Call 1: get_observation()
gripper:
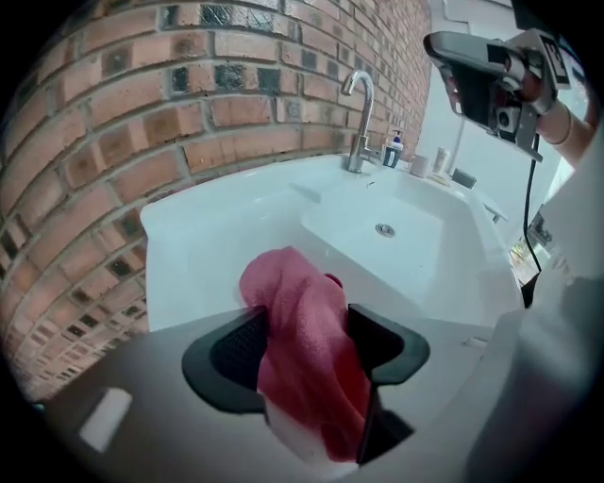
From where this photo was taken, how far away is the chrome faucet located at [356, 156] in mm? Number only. 364
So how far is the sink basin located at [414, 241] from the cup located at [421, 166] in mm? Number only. 374
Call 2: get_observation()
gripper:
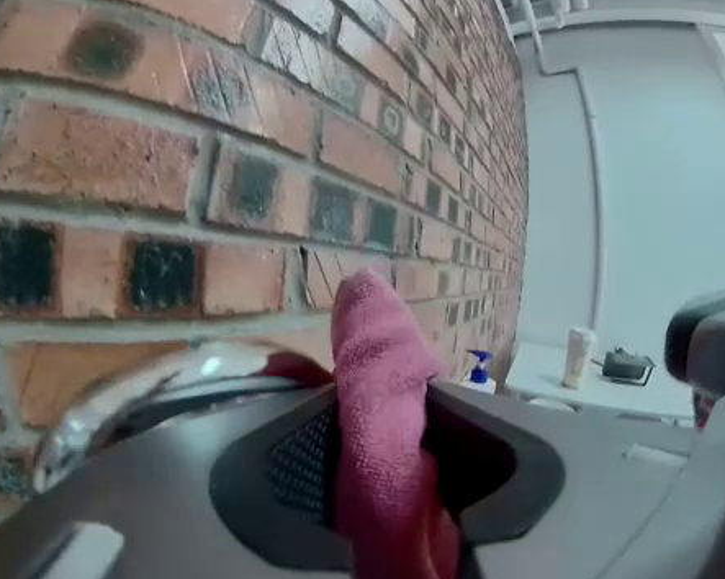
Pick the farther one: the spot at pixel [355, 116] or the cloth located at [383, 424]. spot at pixel [355, 116]
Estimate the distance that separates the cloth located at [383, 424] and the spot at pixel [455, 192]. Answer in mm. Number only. 395
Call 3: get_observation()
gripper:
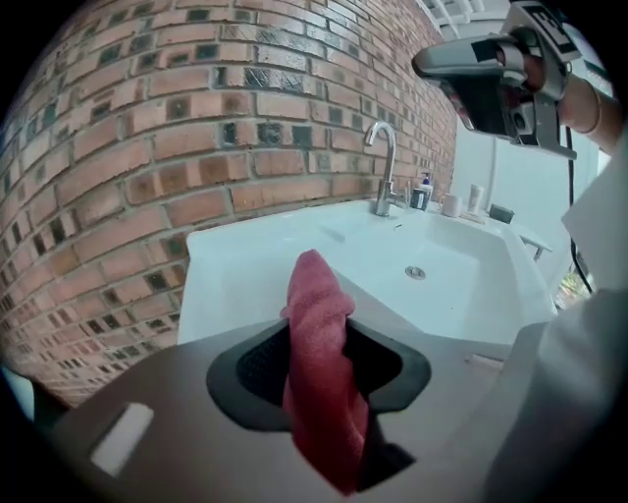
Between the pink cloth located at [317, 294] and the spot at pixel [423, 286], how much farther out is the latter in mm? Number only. 237
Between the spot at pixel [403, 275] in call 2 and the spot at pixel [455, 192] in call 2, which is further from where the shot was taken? spot at pixel [455, 192] in call 2
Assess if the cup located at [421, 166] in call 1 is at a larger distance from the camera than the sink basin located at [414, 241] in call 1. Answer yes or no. yes
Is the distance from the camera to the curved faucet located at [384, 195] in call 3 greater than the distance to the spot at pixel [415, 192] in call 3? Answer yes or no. no
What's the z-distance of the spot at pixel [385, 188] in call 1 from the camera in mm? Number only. 470
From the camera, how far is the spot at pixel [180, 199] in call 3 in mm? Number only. 207
